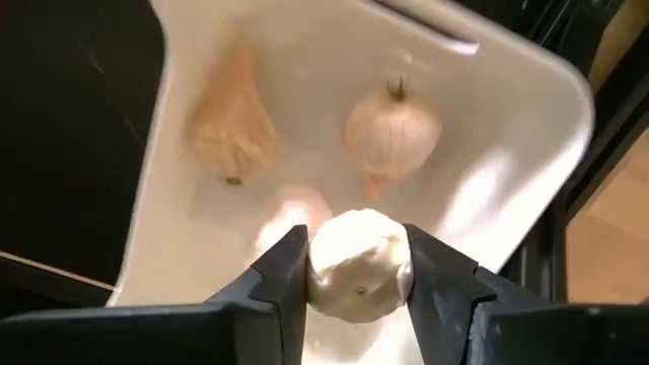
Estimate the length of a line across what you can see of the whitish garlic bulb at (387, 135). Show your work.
Real span ≈ 4.0 cm
Opposite edges: (353, 160), (426, 107)
Span in the image = √((426 − 353)² + (160 − 107)²) = 90 px
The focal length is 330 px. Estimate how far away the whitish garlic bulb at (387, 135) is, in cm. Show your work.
Depth = focal length × real span / span in the image = 330 × 4.0 / 90 = 14.7 cm
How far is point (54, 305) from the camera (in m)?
0.234
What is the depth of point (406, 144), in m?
0.141
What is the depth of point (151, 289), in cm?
16.3
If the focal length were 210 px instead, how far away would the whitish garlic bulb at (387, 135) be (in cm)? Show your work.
Depth = focal length × real span / span in the image = 210 × 4.0 / 90 = 9.3 cm
